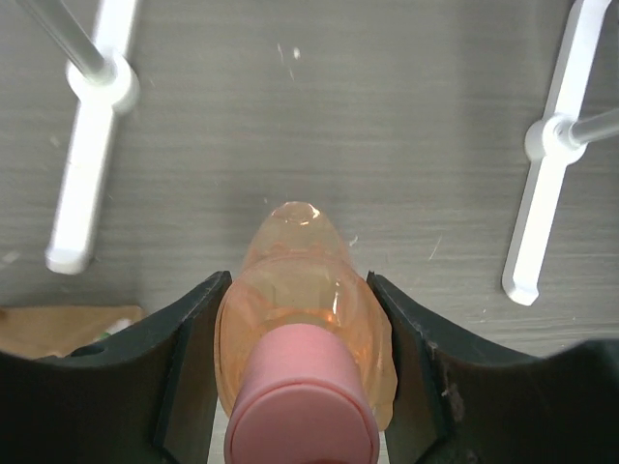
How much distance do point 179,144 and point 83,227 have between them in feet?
0.40

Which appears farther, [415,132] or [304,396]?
[415,132]

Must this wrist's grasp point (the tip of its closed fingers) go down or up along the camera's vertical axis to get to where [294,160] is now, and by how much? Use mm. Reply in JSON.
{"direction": "up", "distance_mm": 97}

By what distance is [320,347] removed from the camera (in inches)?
3.82

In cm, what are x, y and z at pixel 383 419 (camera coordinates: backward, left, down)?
(-10.9, -2.3, 5.3)

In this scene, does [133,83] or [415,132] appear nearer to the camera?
[133,83]

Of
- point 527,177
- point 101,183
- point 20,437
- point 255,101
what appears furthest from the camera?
point 527,177

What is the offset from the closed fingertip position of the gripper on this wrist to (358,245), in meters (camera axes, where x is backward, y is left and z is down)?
(-0.257, -0.060, -0.009)

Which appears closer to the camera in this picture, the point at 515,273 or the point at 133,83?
the point at 133,83

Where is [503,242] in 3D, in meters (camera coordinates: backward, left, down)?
(-0.428, -0.226, 0.007)

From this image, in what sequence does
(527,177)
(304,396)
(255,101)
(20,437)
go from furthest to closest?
1. (527,177)
2. (255,101)
3. (304,396)
4. (20,437)

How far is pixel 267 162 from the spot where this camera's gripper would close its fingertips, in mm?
267

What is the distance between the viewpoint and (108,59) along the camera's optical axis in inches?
13.33

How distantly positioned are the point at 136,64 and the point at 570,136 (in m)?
0.46

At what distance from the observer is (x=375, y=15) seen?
419mm

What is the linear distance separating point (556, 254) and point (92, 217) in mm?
500

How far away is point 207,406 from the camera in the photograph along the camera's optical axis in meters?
0.11

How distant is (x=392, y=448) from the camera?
0.11 m

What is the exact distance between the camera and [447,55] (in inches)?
16.85

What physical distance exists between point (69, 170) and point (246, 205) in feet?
0.55

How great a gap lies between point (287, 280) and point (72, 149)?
319 mm

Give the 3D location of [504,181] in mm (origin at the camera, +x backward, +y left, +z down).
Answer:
(-431, -228, -63)

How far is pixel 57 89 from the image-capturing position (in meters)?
0.37

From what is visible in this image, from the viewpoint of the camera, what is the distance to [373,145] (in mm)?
412

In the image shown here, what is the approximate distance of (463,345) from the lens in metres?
0.08

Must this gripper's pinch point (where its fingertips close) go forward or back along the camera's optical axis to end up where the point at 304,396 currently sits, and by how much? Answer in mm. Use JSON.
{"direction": "back", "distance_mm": 66}

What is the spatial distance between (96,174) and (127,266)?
0.09 m
